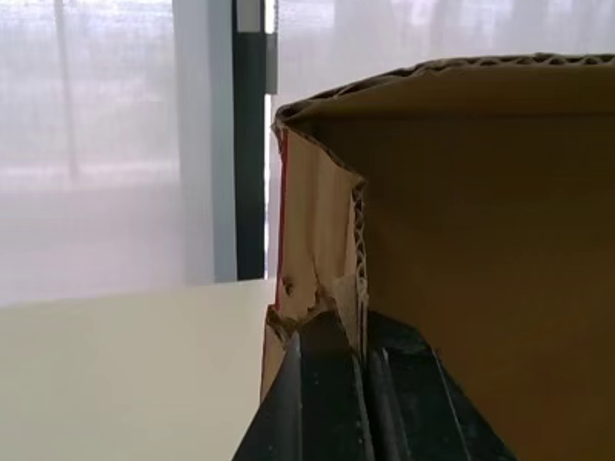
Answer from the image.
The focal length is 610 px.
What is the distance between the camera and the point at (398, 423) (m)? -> Looks like 0.065 meters.
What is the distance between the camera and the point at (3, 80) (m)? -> Looks like 0.624 meters.
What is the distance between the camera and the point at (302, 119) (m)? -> Looks like 0.106 meters.
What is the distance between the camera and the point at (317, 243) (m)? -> Looks like 0.097 meters.
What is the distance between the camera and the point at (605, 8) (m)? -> Looks like 0.883 meters.
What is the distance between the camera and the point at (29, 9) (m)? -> Looks like 0.617 meters.
